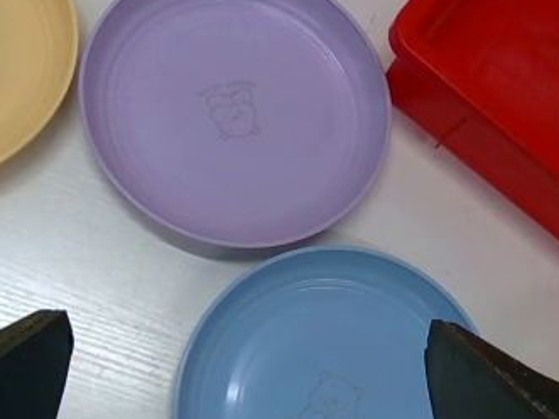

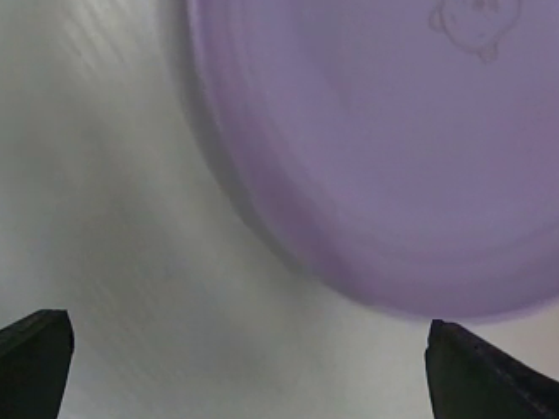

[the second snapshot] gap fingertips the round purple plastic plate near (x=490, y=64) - 0.124 metres
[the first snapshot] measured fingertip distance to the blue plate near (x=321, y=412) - 0.267 metres
